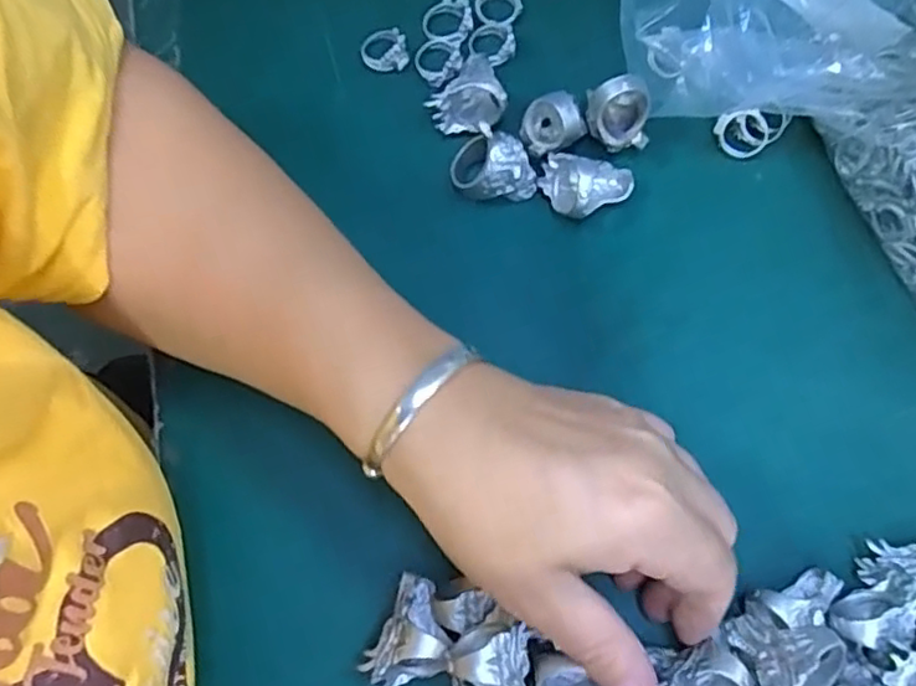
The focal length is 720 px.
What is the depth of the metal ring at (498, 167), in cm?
30.9
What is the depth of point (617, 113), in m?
0.304
